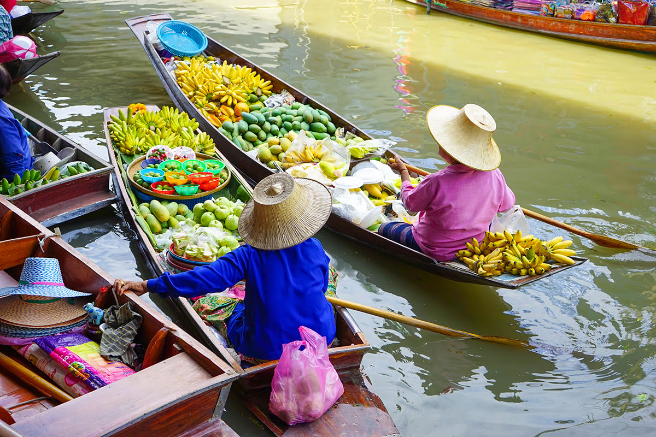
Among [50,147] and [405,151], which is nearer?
[50,147]

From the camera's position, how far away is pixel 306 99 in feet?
19.8

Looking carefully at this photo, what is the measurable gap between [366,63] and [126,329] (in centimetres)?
742

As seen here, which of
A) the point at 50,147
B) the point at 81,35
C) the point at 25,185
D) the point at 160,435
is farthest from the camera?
the point at 81,35

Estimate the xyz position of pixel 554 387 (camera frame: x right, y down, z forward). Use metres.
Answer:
(1.41, 1.05, 3.23)

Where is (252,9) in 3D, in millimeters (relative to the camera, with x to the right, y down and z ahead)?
(-1769, -4922, 12211)

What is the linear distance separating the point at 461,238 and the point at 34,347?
2.77 m

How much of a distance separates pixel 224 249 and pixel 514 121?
501 cm

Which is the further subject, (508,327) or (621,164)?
(621,164)

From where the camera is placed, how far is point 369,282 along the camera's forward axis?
4.21 meters

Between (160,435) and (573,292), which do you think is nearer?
(160,435)

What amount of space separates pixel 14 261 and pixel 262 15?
33.0ft

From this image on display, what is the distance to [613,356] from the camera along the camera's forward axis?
3.43 m

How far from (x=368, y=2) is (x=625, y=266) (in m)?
11.1

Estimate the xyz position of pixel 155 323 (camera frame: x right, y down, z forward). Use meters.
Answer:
(-0.86, 0.52, 2.60)

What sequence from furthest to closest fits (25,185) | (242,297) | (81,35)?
1. (81,35)
2. (25,185)
3. (242,297)

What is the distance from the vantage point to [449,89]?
809 centimetres

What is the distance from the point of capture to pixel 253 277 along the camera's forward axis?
251 centimetres

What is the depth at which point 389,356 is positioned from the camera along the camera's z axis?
349cm

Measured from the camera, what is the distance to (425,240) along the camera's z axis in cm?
393

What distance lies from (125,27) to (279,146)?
670cm

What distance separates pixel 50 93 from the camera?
7.34 metres

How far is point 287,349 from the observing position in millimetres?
2467
